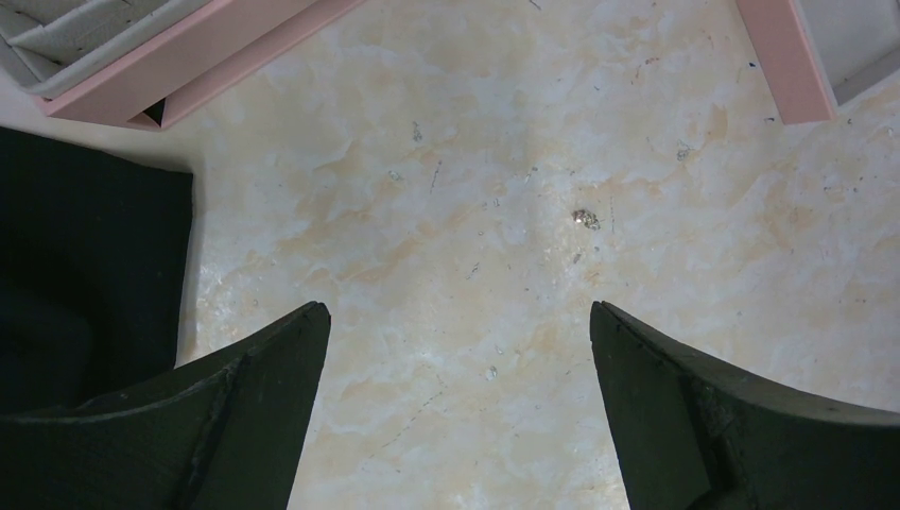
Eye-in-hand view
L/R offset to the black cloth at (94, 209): Left by 7.0 inches
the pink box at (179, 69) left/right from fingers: Left by 4.2 inches
